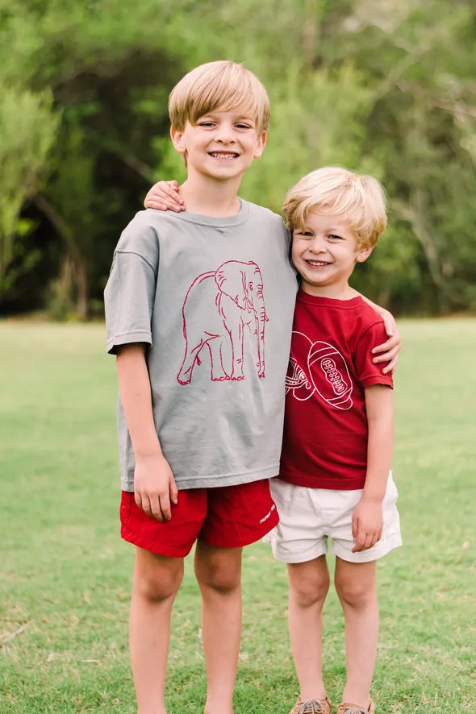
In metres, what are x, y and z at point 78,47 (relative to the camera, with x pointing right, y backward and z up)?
(-2.62, -16.20, 5.09)

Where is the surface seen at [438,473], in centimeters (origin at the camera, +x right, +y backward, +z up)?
(107, -527, -62)

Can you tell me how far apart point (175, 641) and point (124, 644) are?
16 centimetres

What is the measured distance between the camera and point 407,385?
808 centimetres

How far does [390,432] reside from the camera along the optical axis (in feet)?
8.24

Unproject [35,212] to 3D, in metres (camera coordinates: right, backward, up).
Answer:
(-3.35, -16.37, 2.40)

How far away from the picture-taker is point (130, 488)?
2397mm

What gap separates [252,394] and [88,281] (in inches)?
587

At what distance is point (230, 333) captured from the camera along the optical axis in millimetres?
2400

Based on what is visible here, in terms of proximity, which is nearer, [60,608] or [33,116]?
[60,608]

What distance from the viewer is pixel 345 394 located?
2545 millimetres

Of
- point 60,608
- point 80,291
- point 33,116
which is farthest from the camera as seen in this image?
point 80,291

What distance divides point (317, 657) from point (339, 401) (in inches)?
27.8

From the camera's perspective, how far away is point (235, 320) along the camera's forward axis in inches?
94.7

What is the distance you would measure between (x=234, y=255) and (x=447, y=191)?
639 inches

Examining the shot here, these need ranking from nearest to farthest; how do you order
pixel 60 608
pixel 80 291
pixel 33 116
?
pixel 60 608 < pixel 33 116 < pixel 80 291

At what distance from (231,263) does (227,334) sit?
0.18 metres

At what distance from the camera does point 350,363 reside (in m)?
2.53

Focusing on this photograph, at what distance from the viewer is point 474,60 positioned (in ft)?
59.8

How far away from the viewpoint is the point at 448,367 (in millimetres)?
8978

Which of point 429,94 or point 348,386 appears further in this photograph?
point 429,94

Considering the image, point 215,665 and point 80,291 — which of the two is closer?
point 215,665

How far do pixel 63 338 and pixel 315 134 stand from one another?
632 centimetres
